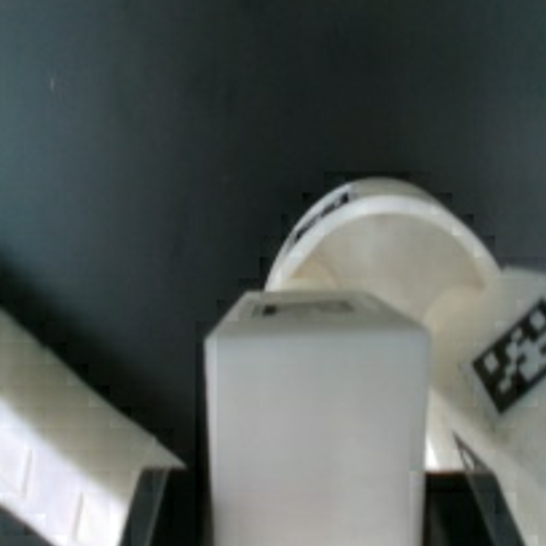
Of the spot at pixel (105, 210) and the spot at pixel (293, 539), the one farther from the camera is the spot at pixel (105, 210).
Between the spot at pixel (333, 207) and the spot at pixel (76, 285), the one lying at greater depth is the spot at pixel (76, 285).
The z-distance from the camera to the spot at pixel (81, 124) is 17 cm.
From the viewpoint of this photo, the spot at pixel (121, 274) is 18 cm away.
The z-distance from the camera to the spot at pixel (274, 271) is 16 cm.
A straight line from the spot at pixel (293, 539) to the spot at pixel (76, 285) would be 14 cm long.
